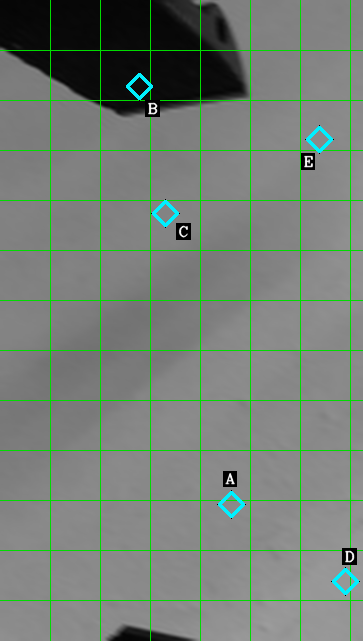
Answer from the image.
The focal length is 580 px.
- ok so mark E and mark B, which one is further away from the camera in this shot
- mark E
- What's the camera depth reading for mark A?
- 22.0 centimeters
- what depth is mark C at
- 21.6 centimeters
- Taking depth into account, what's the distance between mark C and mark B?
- 12.4 centimeters
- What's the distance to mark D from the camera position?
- 22.2 centimeters
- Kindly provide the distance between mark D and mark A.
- 5.5 centimeters
